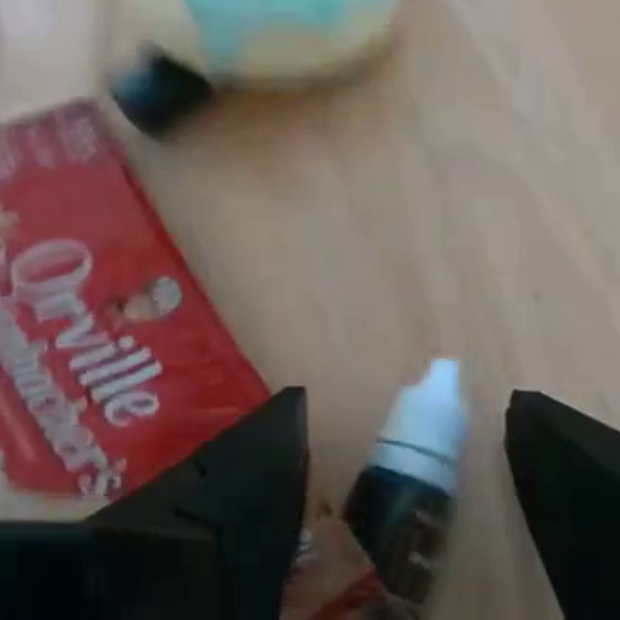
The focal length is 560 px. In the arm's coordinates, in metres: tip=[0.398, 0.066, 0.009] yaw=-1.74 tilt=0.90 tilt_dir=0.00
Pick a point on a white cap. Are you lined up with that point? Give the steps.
White cap: pixel (410, 452)
Going straight down, the gripper lands at: (406, 412)
Error right in the image ~ 0.001 m
Error up in the image ~ -0.009 m
Image right, in the arm's axes = (cos(yaw), sin(yaw)) = (cos(-1.74), sin(-1.74)) = (-0.168, -0.986)
Image up, in the arm's axes = (-sin(yaw), cos(yaw)) = (0.986, -0.168)
Move = error right * image right + error up * image up = 0.001 * (-0.168, -0.986) + (-0.009) * (0.986, -0.168) = (-0.009, 0.001) m
Goal = tip + move = (0.398, 0.066) + (-0.009, 0.001) = (0.389, 0.067) m
Length of the move = sqrt((-0.009)**2 + 0.001**2) = 0.009 m
Lined up (within 0.02 m)? 0.009 < 0.02, so yes
